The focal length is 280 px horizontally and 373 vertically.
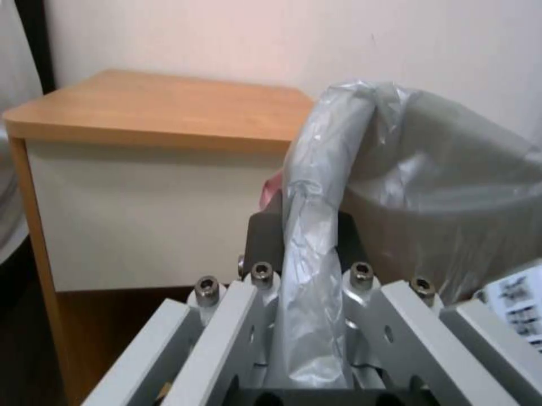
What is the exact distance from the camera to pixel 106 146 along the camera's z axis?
27.3 cm

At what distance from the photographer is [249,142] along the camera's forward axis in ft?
0.945

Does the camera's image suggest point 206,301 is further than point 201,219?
No

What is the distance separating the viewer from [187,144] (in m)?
0.278

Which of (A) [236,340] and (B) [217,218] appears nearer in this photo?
(A) [236,340]

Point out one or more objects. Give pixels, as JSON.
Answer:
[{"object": "bag", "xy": [313, 169]}]

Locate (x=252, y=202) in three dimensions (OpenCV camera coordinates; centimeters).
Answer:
(-2.4, 0.0, 32.8)

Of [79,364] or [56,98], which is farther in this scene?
[79,364]

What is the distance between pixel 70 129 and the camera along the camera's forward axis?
25.5cm

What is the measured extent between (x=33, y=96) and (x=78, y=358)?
0.313 metres

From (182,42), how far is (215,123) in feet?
1.057

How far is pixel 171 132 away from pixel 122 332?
42.7 centimetres

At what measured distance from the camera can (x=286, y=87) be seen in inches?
24.74

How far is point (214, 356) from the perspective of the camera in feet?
0.217

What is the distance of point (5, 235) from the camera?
34.1cm

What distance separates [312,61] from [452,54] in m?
0.364

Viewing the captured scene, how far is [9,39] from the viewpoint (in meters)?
0.396

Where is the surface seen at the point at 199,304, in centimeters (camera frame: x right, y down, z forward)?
(-2.4, 2.6, 9.2)
